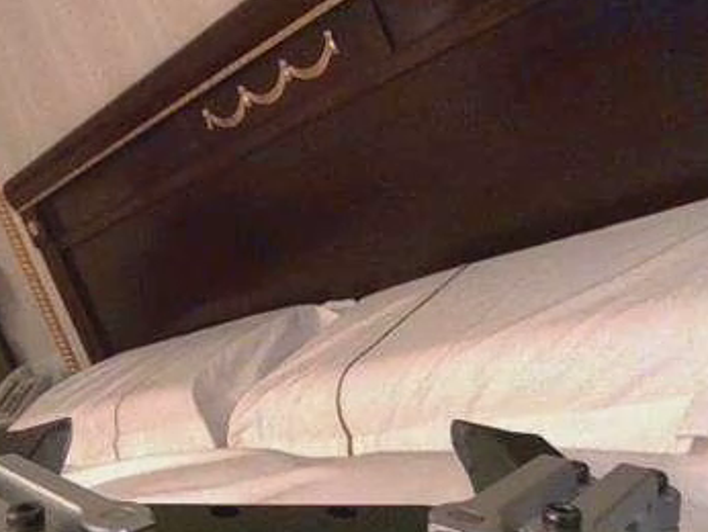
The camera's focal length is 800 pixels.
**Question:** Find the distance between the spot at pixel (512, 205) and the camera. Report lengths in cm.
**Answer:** around 118.8 cm

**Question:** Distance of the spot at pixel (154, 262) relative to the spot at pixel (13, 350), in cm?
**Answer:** around 98.3 cm

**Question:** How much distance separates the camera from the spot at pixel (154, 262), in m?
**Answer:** around 1.744 m

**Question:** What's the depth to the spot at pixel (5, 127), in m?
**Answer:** around 2.009 m

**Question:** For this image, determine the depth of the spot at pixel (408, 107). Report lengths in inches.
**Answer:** around 48.3 in

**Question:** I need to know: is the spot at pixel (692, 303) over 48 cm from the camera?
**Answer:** yep

